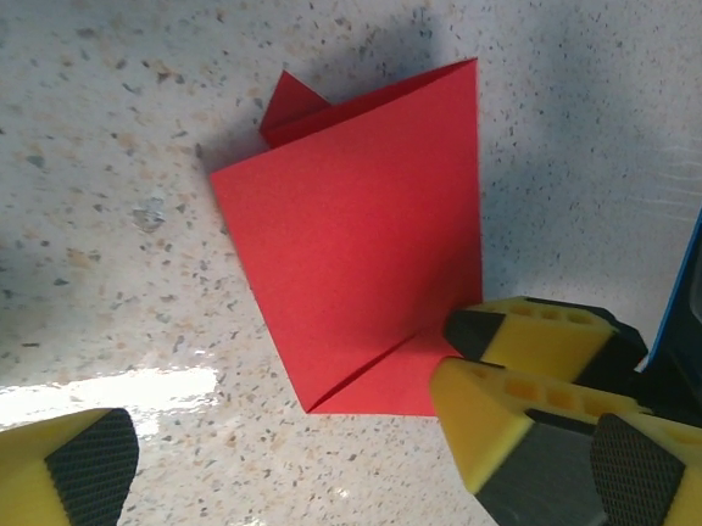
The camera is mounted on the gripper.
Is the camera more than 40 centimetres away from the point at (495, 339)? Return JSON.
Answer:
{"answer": false}
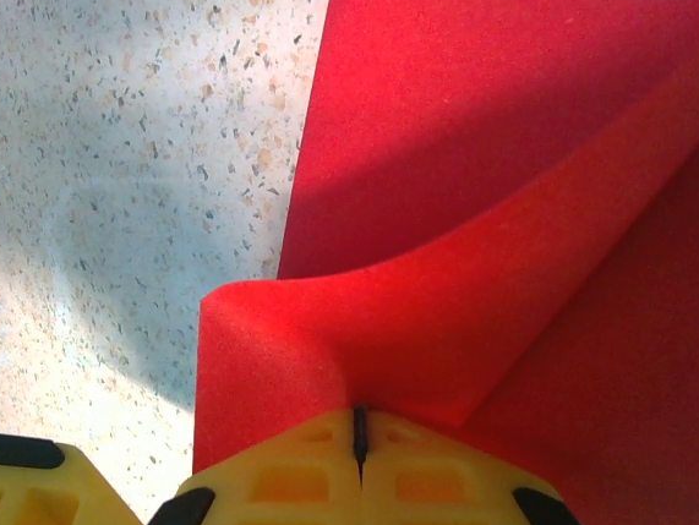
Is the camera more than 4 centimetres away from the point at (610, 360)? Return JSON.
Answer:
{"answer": true}
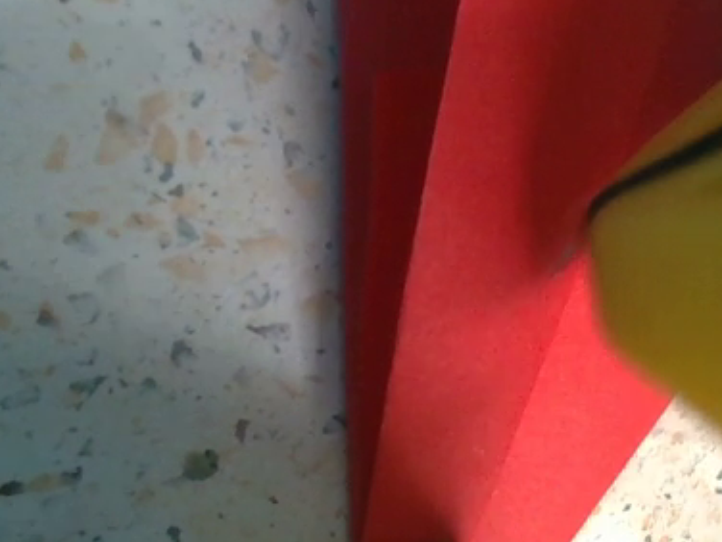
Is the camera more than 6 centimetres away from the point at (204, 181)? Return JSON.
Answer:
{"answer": true}
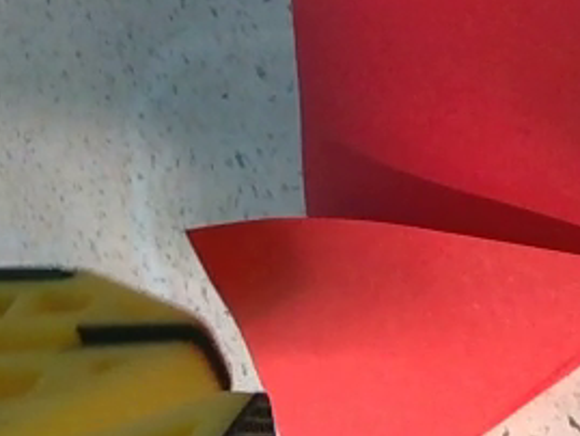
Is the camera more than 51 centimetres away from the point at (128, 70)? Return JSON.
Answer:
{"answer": false}
